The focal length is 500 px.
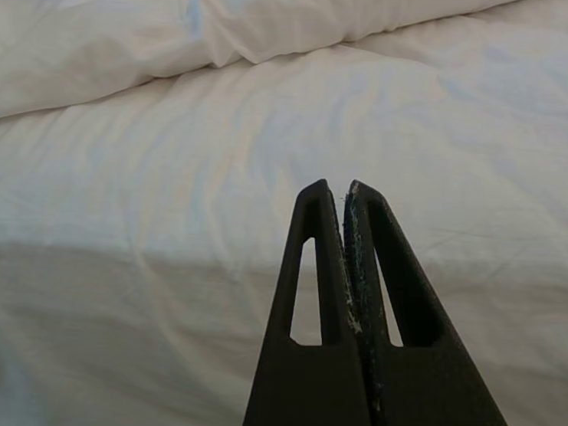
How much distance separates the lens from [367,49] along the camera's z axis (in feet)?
1.69

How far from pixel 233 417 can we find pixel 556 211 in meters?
0.28

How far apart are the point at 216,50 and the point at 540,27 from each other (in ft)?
1.25

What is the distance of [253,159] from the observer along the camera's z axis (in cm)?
36.5

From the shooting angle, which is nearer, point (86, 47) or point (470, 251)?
point (470, 251)

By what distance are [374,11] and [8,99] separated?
343mm

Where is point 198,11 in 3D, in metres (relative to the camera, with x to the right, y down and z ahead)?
(-0.074, -0.176, 0.441)

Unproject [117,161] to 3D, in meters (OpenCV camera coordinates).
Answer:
(-0.121, -0.037, 0.368)

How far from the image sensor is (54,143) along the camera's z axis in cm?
38.1

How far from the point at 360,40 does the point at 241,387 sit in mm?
371

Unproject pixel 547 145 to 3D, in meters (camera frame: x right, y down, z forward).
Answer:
(0.189, -0.049, 0.348)

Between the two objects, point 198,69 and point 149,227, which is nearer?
point 149,227

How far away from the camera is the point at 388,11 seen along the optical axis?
0.51 metres

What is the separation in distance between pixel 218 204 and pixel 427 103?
201 mm

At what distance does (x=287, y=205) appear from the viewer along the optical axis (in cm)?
33.5

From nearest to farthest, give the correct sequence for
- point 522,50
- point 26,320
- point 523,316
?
1. point 523,316
2. point 26,320
3. point 522,50

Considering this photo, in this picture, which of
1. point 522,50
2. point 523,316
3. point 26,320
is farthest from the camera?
point 522,50

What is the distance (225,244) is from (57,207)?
0.405 feet

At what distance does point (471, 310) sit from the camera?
0.983 feet

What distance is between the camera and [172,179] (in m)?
0.35

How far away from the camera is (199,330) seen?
0.34 meters

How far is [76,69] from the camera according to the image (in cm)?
39.9

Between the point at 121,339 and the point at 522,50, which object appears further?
the point at 522,50
